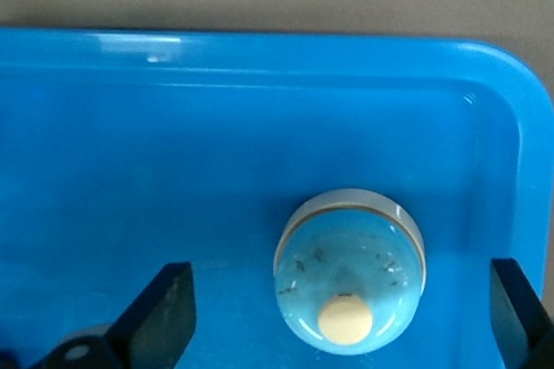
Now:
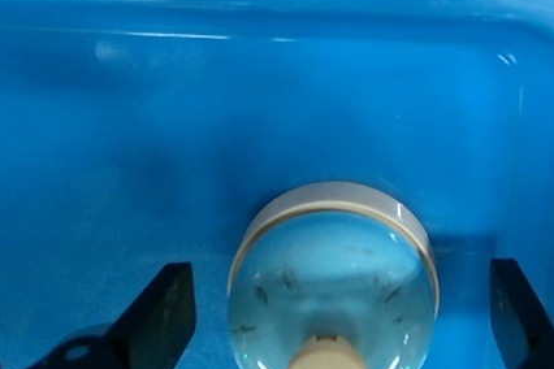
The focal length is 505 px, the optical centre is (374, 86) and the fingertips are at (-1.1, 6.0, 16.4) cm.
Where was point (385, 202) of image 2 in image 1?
[384, 202]
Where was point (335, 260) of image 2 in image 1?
[349, 243]
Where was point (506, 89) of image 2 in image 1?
[468, 120]
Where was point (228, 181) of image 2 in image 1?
[271, 188]
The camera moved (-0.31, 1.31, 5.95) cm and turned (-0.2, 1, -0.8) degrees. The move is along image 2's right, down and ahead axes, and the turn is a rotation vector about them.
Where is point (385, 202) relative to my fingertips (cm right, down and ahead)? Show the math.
Same point in image 1: (384, 202)
Lens distortion: small, but the point shifts too little to triangulate reliably
Estimated depth ≈ 15.0 cm
Right of the camera = (x − centre x) × depth / focal length = (385 − 374) × 15.0 / 505 = 0.3 cm
Down from the camera = (y − centre y) × depth / focal length = (202 − 86) × 15.0 / 505 = 3.4 cm
From the fingertips = (right, down, depth) − fingertips = (0.3, 3.4, 15.0) − (-1.1, 6.0, 16.4) = (1.4, -2.6, -1.4) cm
Would the fingertips close on that exact spot? no
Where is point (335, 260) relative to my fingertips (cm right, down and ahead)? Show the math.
Same point in image 1: (349, 243)
Lens distortion: small
With the camera's turn undone = (349, 243) rotated by (0.2, -1, 0.8) degrees = (338, 241)
Disparity in y = 241 − 260 = -19 px
Pixels from centre = 241 − 86 = 155 px
Depth = (focal length × move down − pixels from centre × move ahead) / disparity = (505 × 1.31 − 155 × 5.95) / (-19) = (661.55 − 922.25) / (-19) = -260.7 / (-19) = 13.7 cm
Right of the camera = (x − centre x) × depth / focal length = (335 − 374) × 13.7 / 505 = -1.1 cm
Down from the camera = (y − centre y) × depth / focal length = (260 − 86) × 13.7 / 505 = 4.7 cm
From the fingertips = (right, down, depth) − fingertips = (-1.1, 4.7, 13.7) − (-1.1, 6.0, 16.4) = (0.0, -1.3, -2.7) cm
Would the fingertips close on that exact spot? maybe
